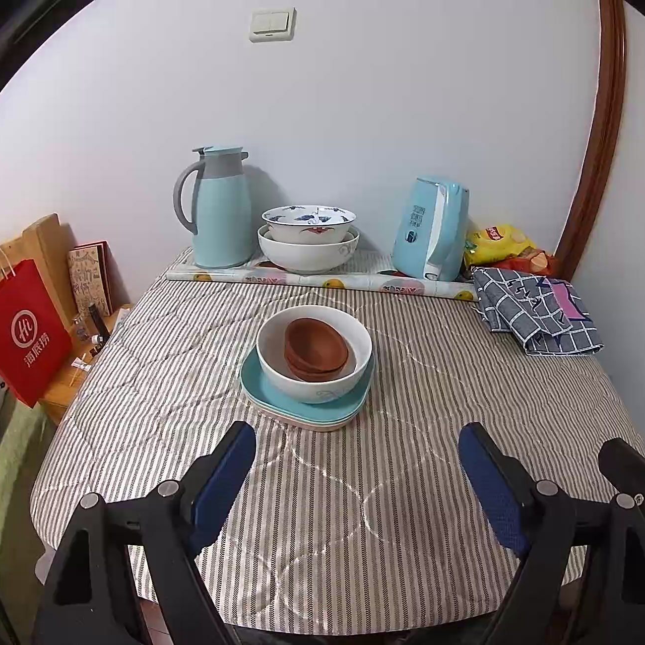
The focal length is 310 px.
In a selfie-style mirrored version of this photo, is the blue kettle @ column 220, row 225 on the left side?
no
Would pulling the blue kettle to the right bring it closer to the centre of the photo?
yes
